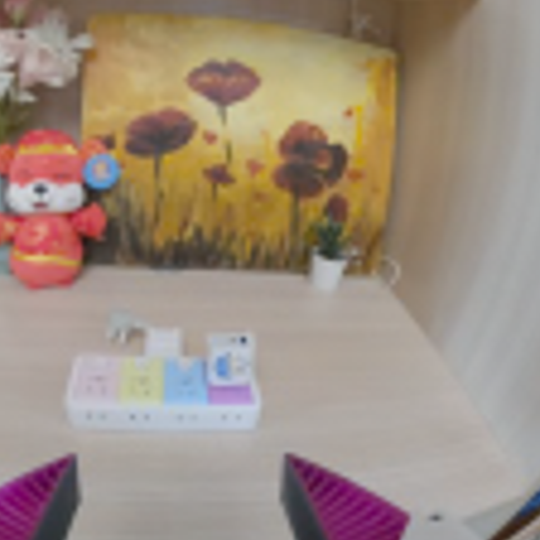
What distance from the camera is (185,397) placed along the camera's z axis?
1.216ft

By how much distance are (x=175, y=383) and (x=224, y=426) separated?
64mm

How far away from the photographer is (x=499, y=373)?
444mm

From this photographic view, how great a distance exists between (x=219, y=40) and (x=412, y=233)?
0.415 metres

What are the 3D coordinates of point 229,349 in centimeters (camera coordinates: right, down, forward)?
(-3.6, 7.2, 37.9)

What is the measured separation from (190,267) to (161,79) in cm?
29.6

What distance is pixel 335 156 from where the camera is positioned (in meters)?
0.656

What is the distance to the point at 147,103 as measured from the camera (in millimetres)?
569

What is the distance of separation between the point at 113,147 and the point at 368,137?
0.403 m

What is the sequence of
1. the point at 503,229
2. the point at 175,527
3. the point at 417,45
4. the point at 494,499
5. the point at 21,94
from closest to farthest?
1. the point at 175,527
2. the point at 494,499
3. the point at 503,229
4. the point at 21,94
5. the point at 417,45

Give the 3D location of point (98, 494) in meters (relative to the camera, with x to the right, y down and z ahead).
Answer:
(-0.136, 0.190, 0.298)

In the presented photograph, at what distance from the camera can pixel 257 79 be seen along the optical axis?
59.5 cm

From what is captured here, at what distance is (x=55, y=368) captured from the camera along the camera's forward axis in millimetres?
417

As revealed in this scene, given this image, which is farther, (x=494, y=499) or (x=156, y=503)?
(x=494, y=499)

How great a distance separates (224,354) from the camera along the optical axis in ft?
1.239

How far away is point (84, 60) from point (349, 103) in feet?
1.353

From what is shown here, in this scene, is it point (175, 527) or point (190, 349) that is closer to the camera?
point (175, 527)

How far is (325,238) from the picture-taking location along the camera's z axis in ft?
2.159

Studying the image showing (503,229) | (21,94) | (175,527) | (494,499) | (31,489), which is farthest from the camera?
(21,94)

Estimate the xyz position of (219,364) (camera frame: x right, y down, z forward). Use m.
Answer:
(-0.045, 0.086, 0.381)

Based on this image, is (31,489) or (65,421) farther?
(65,421)

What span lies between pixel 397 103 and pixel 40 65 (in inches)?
21.95

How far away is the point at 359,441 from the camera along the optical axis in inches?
16.04
